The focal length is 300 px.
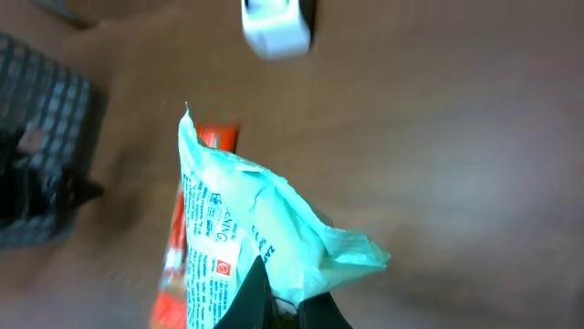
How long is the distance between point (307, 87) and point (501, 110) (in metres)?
0.231

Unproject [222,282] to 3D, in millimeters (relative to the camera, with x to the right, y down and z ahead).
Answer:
(-23, 41, 100)

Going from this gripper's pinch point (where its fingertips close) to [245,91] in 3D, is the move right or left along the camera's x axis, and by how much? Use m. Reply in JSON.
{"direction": "left", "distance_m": 0.071}

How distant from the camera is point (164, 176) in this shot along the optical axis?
1.685 feet

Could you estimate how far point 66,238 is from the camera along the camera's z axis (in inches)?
24.03

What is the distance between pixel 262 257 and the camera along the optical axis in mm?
83

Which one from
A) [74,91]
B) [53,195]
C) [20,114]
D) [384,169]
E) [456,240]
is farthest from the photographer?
[74,91]

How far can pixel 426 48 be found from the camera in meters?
0.350

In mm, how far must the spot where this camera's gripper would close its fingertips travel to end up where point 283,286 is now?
20

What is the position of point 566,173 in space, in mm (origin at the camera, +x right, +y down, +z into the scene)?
(247, 9, 262)

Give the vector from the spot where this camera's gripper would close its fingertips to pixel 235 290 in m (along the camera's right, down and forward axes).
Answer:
(-0.017, 0.007, 0.003)

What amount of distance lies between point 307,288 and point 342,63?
0.373 m

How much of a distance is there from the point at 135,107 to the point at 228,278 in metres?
0.611

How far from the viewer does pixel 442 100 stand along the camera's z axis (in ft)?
1.073

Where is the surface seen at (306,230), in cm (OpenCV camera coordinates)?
(0.5, 1.9, 8.4)

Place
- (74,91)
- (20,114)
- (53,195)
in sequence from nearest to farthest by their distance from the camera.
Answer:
(53,195) → (20,114) → (74,91)

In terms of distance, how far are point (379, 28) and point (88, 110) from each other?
0.601 meters

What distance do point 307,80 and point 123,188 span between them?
0.404 m

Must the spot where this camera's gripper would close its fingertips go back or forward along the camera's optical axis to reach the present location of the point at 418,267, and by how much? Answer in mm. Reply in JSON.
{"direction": "forward", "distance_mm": 204}

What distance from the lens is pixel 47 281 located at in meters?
0.602

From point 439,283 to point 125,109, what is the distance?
0.641 metres

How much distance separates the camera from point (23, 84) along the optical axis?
511mm

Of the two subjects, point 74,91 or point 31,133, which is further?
point 74,91

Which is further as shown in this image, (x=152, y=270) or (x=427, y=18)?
(x=152, y=270)

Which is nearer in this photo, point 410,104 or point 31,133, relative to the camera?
point 410,104

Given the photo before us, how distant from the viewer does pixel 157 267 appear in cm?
46.8

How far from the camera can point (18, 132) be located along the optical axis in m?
0.394
